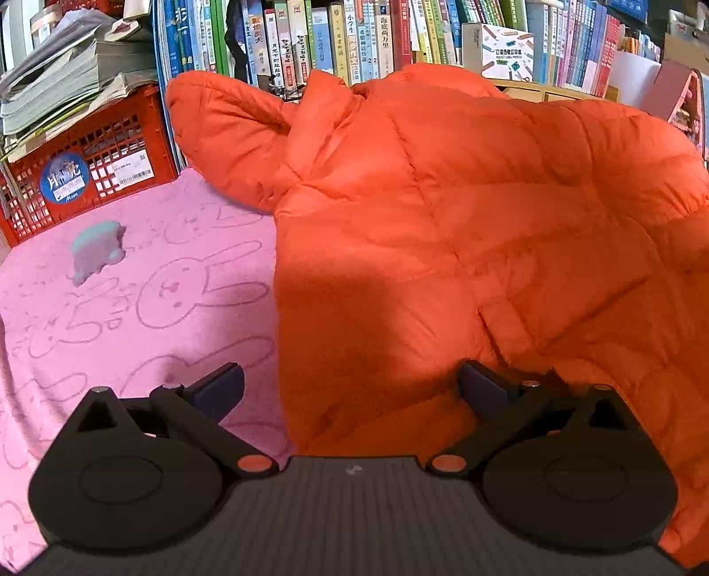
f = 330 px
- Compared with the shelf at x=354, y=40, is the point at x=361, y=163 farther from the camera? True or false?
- False.
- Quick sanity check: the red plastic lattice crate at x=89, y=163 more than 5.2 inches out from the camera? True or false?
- True.
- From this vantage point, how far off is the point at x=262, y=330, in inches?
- 7.2 inches.
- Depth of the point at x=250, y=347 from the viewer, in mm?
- 174 millimeters.
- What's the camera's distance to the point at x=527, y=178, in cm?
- 17.9 centimeters.
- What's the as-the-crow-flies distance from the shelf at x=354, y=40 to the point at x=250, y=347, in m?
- 0.445 meters.
